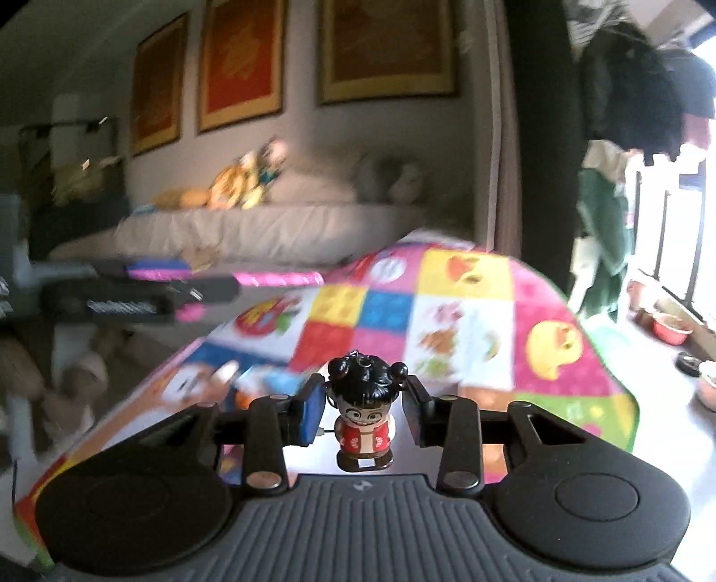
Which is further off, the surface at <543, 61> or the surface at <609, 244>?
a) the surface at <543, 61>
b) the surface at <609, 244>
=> b
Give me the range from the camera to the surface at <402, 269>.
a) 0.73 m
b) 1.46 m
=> a
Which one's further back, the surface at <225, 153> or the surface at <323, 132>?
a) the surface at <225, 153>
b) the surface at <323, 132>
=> a
